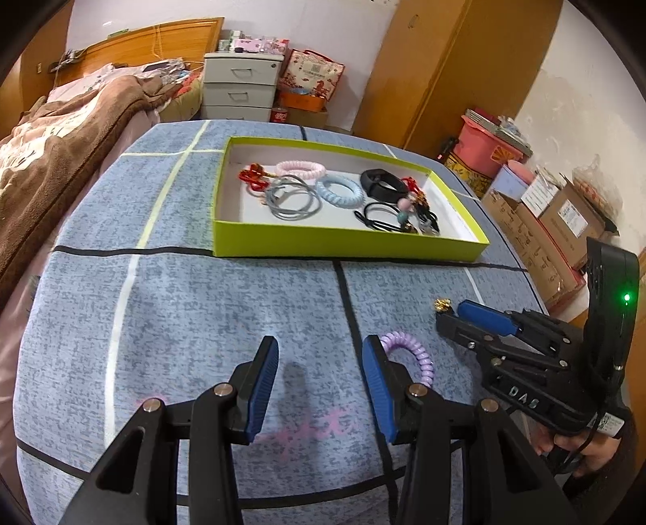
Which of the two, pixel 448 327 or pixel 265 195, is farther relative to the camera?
pixel 265 195

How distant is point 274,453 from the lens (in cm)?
10.4

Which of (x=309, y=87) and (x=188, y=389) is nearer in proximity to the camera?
(x=188, y=389)

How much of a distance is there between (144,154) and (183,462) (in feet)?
1.065

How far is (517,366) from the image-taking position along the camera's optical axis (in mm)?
104

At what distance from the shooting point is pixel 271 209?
21.2 cm

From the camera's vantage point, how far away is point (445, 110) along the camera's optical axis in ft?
2.686

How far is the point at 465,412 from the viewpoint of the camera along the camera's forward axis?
0.062 meters

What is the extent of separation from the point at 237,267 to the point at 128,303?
8.2 cm

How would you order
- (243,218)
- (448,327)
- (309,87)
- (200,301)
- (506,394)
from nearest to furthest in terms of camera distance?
(506,394), (200,301), (448,327), (243,218), (309,87)

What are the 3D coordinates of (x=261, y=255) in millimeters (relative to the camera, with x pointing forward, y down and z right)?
(176, -17, -41)

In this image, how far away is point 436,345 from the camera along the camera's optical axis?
0.173 meters

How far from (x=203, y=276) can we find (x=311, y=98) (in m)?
1.553

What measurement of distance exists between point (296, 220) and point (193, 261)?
3.70 inches

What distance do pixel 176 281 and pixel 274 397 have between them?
99 mm

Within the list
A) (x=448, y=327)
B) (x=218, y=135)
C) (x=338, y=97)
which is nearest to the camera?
(x=448, y=327)

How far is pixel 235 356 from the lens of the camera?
0.134m

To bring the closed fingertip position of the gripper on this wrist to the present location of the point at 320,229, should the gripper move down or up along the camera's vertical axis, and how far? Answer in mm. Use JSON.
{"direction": "up", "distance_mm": 68}

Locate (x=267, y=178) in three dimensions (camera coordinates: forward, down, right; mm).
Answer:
(243, -105, -54)

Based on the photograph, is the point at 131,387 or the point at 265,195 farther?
the point at 265,195

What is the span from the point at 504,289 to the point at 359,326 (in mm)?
213

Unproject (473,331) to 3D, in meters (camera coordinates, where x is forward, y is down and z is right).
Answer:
(0.146, 0.037, 0.108)

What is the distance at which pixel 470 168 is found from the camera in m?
0.893

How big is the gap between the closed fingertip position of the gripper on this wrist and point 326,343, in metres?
0.024

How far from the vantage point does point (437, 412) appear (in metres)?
0.063

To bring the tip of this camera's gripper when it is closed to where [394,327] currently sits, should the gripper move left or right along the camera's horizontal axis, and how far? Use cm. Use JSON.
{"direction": "right", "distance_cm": 5.5}

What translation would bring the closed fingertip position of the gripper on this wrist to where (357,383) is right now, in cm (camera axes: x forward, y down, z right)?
(0.9, 2.9, 2.3)
